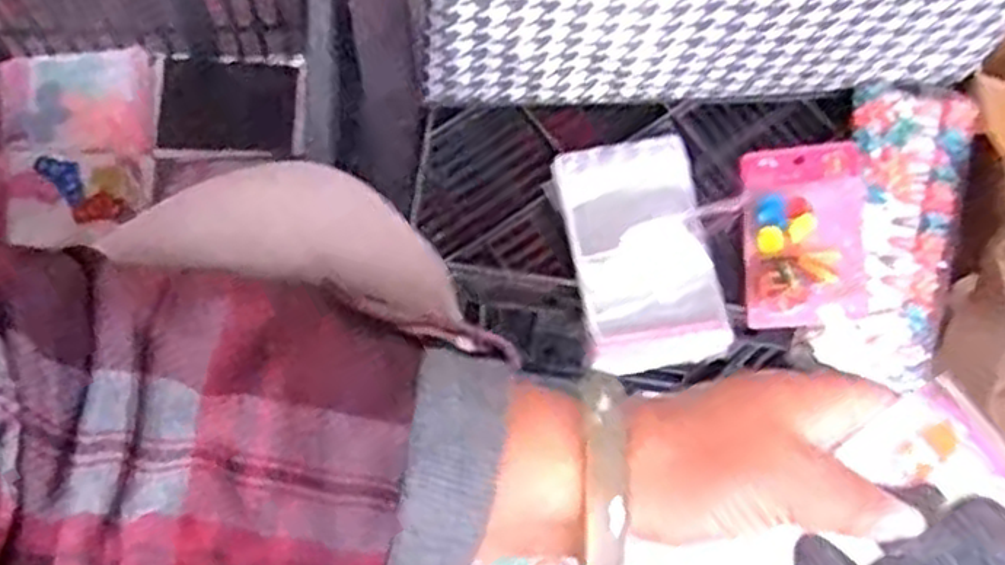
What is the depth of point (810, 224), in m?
0.656
